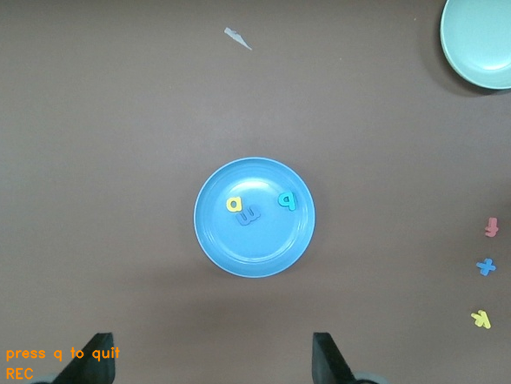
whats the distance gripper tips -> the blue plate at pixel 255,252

41.1 centimetres

